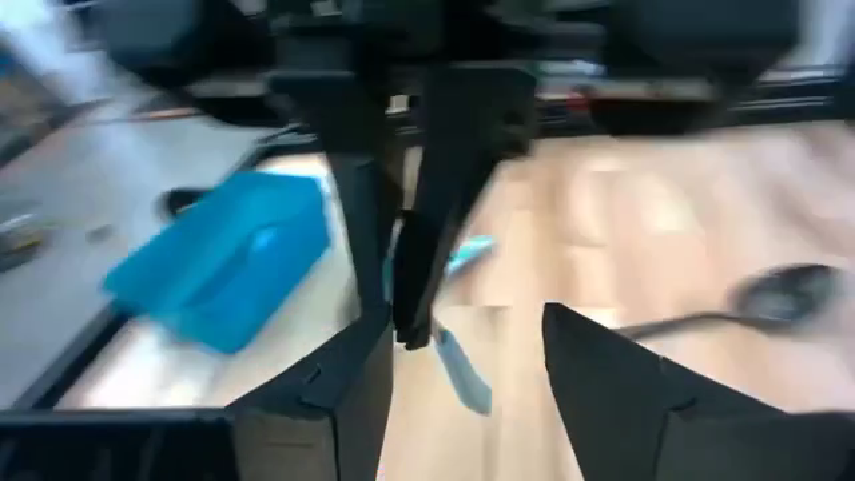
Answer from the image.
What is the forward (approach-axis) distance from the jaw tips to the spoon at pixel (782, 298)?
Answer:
Estimated 166 millimeters.
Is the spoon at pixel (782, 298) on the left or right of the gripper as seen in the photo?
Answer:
Right, no doubt.
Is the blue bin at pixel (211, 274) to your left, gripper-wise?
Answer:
Yes
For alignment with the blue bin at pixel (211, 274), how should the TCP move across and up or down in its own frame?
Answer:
Move the gripper 241 millimeters left and 128 millimeters down.
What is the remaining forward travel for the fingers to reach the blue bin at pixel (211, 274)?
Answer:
Close to 316 millimeters.
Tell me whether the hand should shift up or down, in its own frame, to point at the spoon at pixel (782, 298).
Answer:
To aim directly at the spoon at pixel (782, 298), the end effector must shift, in its own frame, down.
